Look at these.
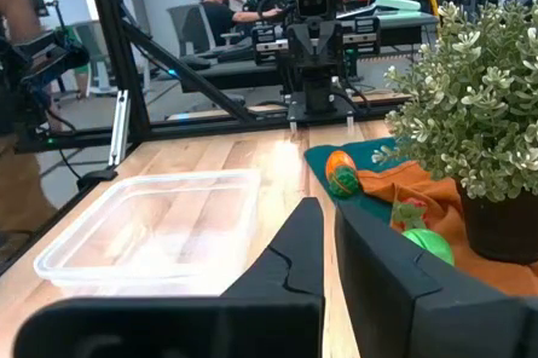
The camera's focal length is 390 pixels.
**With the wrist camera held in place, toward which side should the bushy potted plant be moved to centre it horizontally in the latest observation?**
left

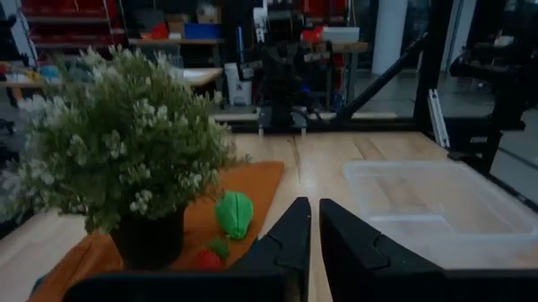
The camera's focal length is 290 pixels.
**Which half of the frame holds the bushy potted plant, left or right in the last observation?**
left

